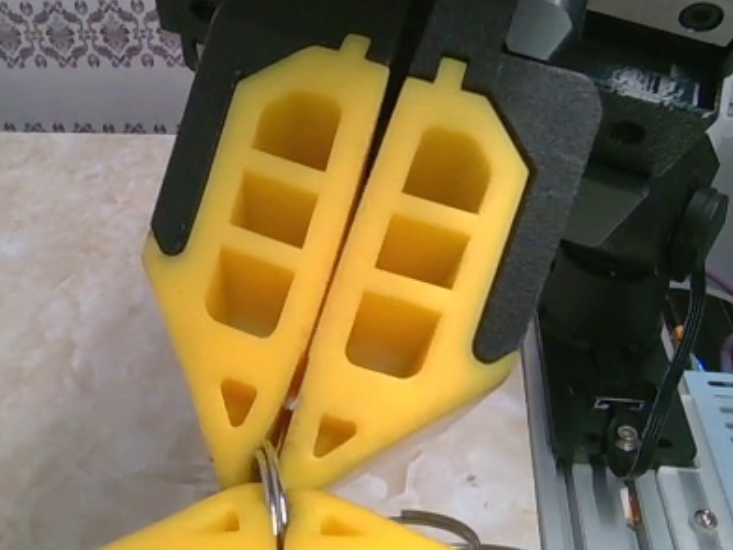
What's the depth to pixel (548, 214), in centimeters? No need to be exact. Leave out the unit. 10
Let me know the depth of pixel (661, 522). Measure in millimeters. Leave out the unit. 376
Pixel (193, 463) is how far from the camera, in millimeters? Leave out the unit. 396
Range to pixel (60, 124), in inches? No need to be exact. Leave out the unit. 30
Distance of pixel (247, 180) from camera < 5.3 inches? Yep.
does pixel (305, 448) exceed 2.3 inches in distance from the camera Yep.
